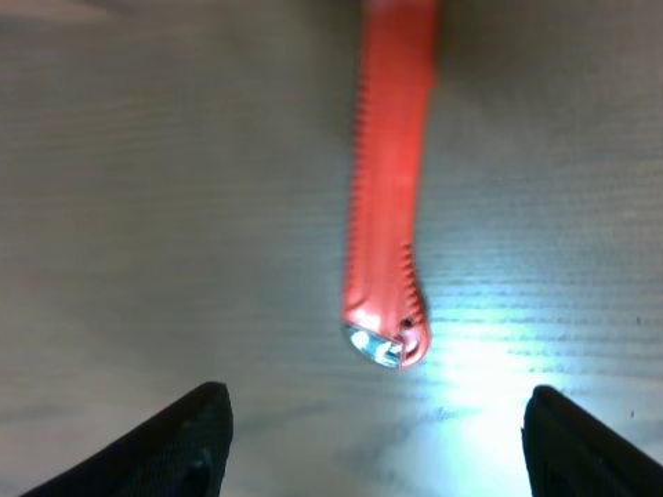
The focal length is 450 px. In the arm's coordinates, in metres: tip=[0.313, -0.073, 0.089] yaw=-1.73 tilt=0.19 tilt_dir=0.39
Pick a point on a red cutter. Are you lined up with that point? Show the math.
Red cutter: pixel (386, 309)
Spot straight below the gripper: (396, 262)
Offset right in the image ≈ -0.004 m
Offset up in the image ≈ -0.022 m
Image right, in the arm's axes = (cos(yaw), sin(yaw)) = (cos(-1.73), sin(-1.73)) = (-0.159, -0.987)
Image up, in the arm's axes = (-sin(yaw), cos(yaw)) = (0.987, -0.159)
Move = offset right × image right + offset up × image up = -0.004 × (-0.159, -0.987) + (-0.022) × (0.987, -0.159) = (-0.021, 0.007) m
Goal = tip + move = (0.313, -0.073) + (-0.021, 0.007) = (0.292, -0.066) m
Length of the move = √((-0.021)² + 0.007²) = 0.022 m
Lined up (within 0.02 m)? 0.022 ≥ 0.02, so no
